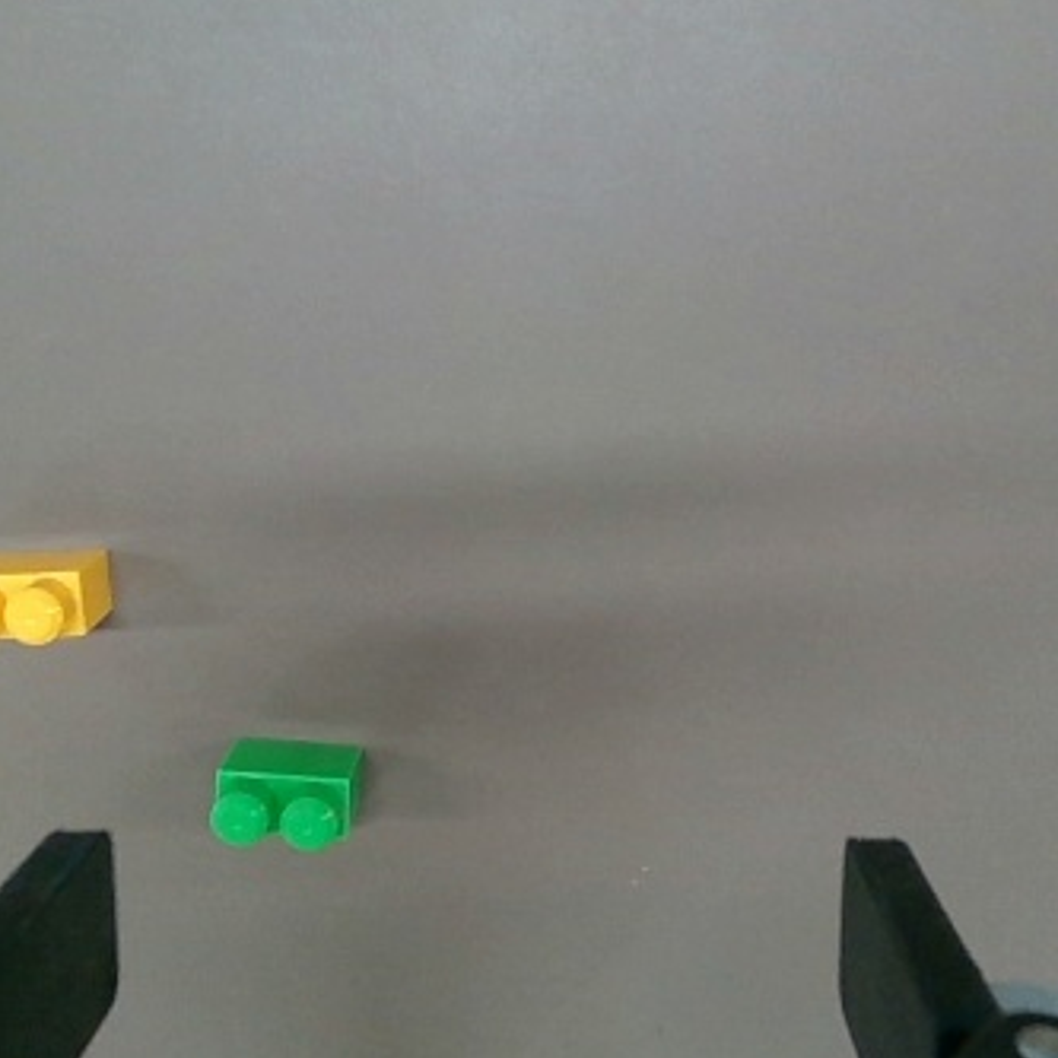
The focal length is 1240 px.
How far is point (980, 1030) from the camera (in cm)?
11.4
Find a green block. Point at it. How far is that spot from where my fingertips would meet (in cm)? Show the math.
Where the fingertips would meet: at (485, 863), depth ≈ 16.4 cm
Green block: at (293, 789), depth ≈ 57.1 cm
Forward = object depth - fingertip depth = 57.1 - 16.4 = 40.7 cm
Right of the fingertips ≈ -11.5 cm
Down from the fingertips ≈ 12.0 cm
Straight-line distance = √(forward² + right² + down²) = √(40.7² + (-11.5)² + 12.0²) = 44.0 cm
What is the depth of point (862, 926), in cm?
13.9
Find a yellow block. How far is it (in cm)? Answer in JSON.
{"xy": [33, 598], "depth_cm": 54.7}
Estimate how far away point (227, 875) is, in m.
0.622
